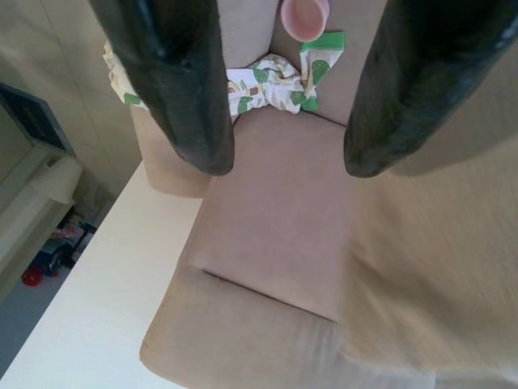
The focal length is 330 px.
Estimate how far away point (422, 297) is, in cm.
11.3
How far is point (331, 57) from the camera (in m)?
0.593
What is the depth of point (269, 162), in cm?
68.9
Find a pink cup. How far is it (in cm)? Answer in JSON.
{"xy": [303, 16], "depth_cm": 53.5}
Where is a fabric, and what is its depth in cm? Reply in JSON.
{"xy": [279, 208], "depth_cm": 68.1}
